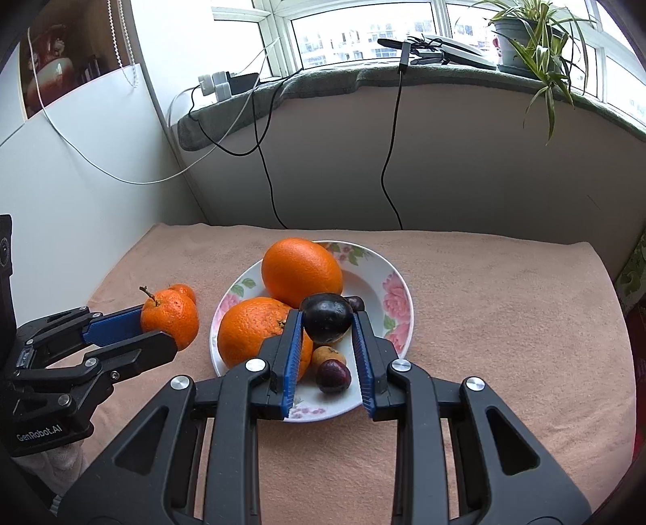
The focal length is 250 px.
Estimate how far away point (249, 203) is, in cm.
52.4
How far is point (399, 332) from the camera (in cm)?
17.5
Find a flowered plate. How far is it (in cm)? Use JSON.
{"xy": [371, 278], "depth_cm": 22.6}
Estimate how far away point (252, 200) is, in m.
0.515
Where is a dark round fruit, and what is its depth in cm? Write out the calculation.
Location: (328, 314)
Edge pixels: (323, 293), (332, 342)
Size in pixels = √((332 - 323)² + (342 - 293)²) = 50 px
Actual size ≈ 2.4 cm
Depth = focal length × actual size / size in pixels = 250 × 2.4 / 50 = 12.0 cm
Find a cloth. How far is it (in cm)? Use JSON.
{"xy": [525, 316], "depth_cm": 17.4}
